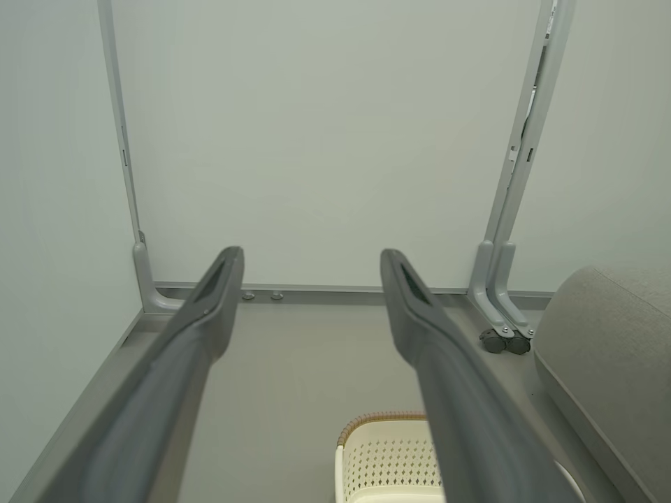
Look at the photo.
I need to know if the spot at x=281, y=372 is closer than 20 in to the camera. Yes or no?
no
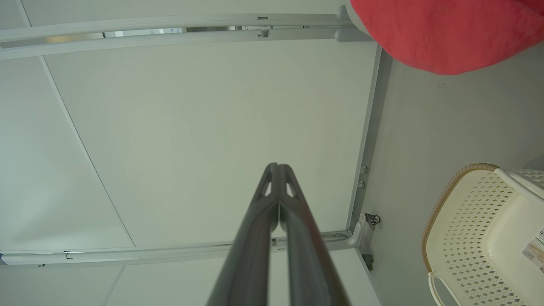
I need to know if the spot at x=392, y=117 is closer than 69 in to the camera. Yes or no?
yes
